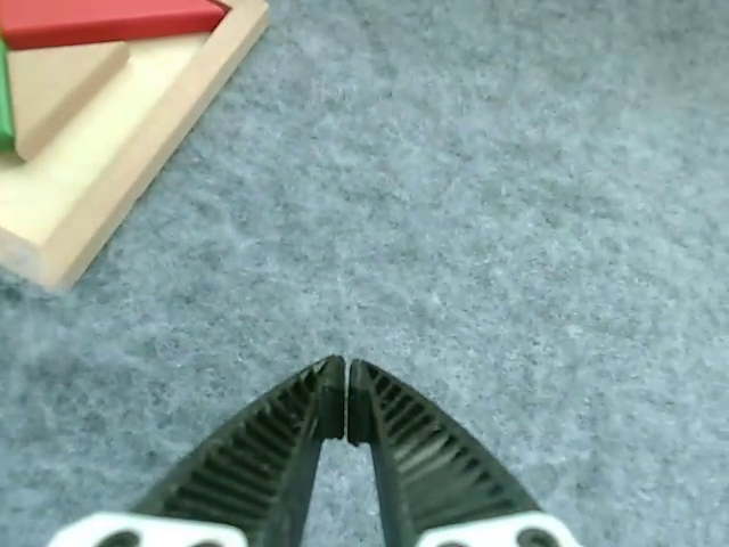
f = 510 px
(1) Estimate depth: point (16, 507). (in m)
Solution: 0.13 meters
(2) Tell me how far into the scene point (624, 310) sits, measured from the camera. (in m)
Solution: 0.18 meters
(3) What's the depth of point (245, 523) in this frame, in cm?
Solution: 8 centimeters
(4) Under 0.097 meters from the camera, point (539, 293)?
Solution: no
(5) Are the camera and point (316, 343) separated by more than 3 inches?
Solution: yes
